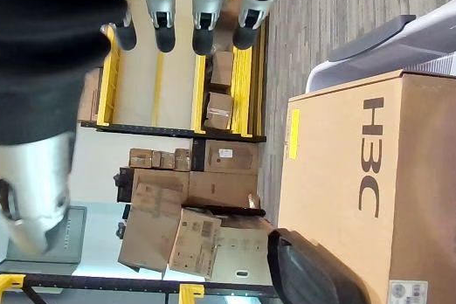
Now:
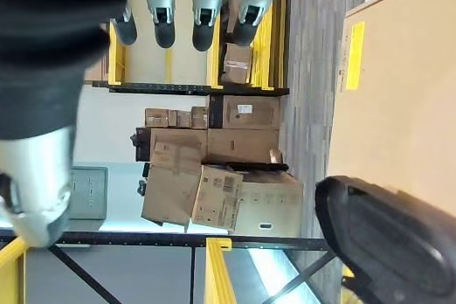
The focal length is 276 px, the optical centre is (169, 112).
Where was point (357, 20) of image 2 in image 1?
[295, 107]
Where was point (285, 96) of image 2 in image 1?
[262, 143]
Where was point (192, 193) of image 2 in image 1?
[171, 237]
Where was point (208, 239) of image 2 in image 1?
[181, 286]
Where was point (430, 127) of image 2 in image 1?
[334, 199]
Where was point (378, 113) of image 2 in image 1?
[308, 182]
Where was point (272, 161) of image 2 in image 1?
[251, 205]
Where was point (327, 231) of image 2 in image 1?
[274, 277]
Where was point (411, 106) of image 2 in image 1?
[325, 181]
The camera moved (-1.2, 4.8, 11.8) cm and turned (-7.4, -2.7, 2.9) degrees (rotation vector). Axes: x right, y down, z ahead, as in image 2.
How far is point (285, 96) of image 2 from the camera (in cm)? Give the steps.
Match in image 1: (262, 143)
Lens distortion: small
With the camera's turn undone = (262, 143) rotated by (7.4, 2.7, -2.9) degrees = (277, 102)
Parallax in x = 277 - 285 = -8 px, too small to triangulate
Depth by eye ≈ 201.2 cm
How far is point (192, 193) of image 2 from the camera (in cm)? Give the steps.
Match in image 1: (171, 237)
Lens distortion: small
With the camera's turn undone = (171, 237) rotated by (7.4, 2.7, -2.9) degrees = (189, 196)
Parallax in x = 189 - 192 = -3 px, too small to triangulate
Depth by eye ≈ 166.0 cm
